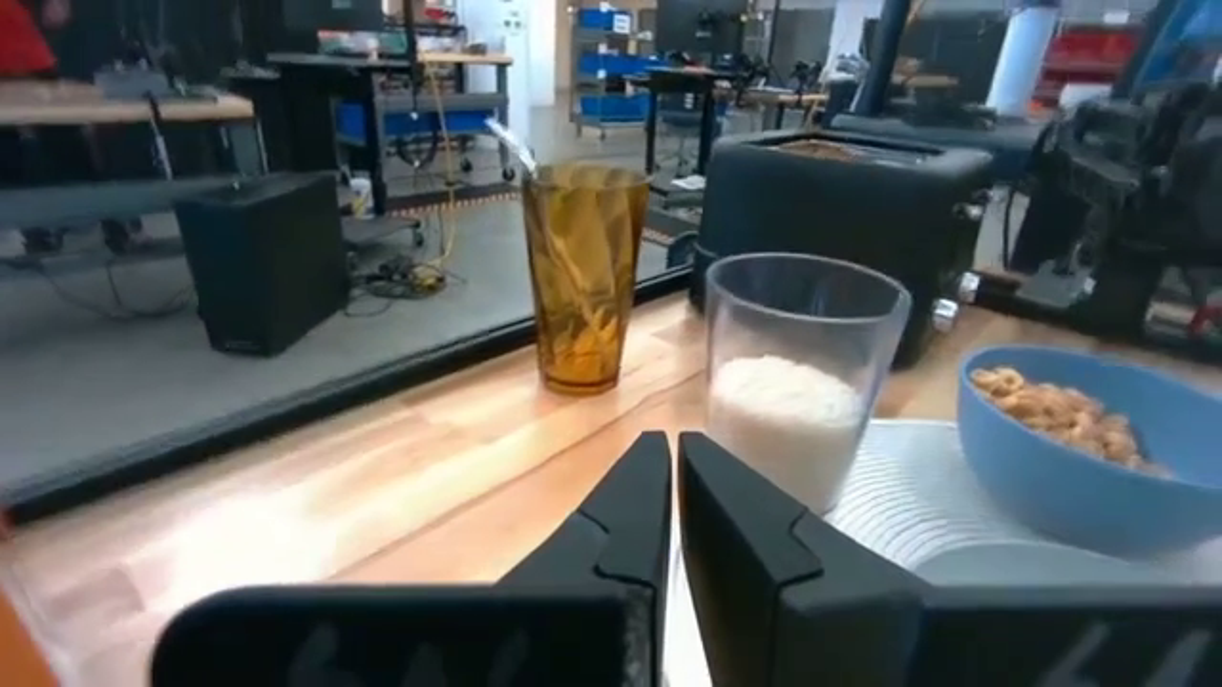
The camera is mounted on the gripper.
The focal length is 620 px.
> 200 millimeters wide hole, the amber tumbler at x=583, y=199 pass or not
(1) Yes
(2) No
1
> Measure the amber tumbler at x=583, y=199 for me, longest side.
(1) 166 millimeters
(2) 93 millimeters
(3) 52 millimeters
1
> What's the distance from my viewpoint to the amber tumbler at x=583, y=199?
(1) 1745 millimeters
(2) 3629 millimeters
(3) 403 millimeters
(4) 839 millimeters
3
